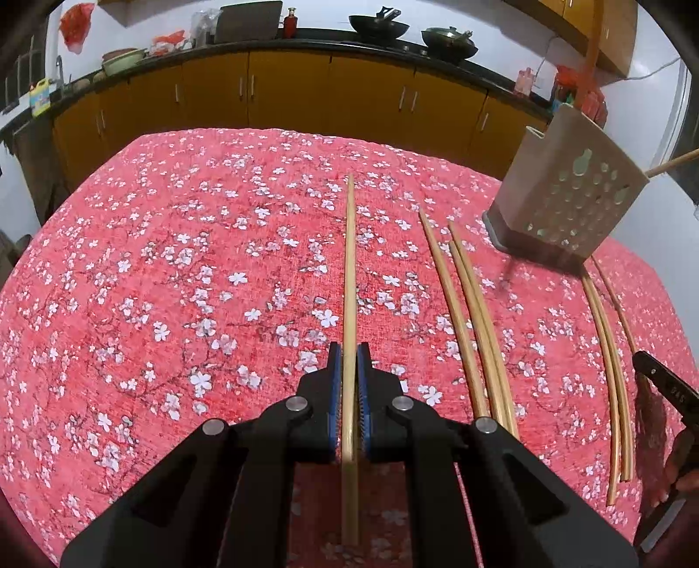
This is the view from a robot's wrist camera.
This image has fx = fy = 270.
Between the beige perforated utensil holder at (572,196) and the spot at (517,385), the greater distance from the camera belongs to the beige perforated utensil holder at (572,196).
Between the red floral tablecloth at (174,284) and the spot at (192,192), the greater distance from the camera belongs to the spot at (192,192).
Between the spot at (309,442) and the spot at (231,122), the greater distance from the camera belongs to the spot at (231,122).
